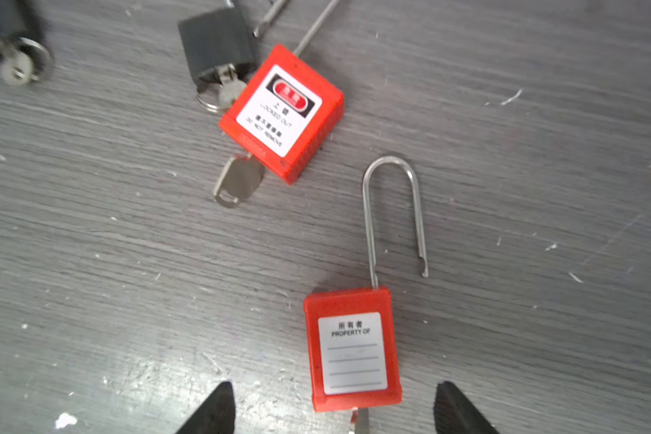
1. If this photo were rotated a quarter turn clockwise, would the red padlock at x=287, y=110 end up below or above the shackle at x=390, y=159?
Above
2. Suppose the shackle at x=390, y=159 is to be moved into the red padlock at x=287, y=110's column of the photo. Is the needed shift toward the right?
No
